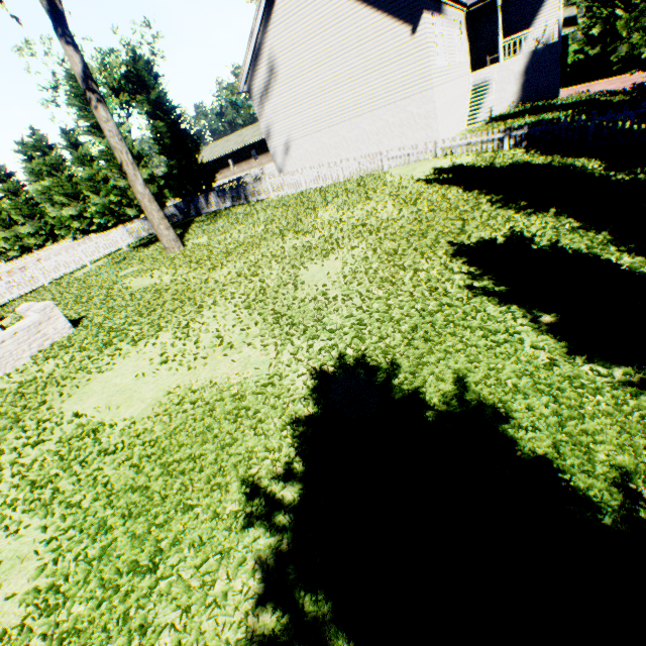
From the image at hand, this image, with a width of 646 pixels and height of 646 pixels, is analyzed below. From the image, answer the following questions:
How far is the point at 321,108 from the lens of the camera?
57.9 ft

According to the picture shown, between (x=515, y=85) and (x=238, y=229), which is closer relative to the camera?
(x=238, y=229)

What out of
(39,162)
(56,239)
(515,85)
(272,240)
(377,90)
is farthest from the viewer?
(56,239)

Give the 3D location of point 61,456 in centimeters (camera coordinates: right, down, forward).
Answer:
(-380, 194, 468)

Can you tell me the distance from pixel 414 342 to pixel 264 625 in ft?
12.3

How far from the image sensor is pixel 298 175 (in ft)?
62.1

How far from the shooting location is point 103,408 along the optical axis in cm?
554

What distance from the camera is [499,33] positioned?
781 inches

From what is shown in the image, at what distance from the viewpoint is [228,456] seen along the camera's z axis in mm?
4055

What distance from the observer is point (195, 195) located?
2766 centimetres

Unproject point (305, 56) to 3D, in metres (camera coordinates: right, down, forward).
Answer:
(-0.90, -13.66, 16.53)

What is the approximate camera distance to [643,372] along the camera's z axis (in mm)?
3822

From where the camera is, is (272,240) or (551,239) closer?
(551,239)

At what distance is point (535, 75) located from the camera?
2014cm

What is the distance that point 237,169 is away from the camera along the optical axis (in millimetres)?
50469

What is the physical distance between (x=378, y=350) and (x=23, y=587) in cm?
485

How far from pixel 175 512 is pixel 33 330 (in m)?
8.18

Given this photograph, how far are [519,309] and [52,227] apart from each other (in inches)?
2308

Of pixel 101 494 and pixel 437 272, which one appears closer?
pixel 101 494

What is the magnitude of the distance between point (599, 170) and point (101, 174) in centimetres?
4033

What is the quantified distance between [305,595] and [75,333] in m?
9.65

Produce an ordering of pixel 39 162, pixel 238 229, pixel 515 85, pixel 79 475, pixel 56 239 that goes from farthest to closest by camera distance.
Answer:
pixel 56 239, pixel 39 162, pixel 515 85, pixel 238 229, pixel 79 475

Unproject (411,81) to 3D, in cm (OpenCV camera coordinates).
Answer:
(413, -1130, 1510)
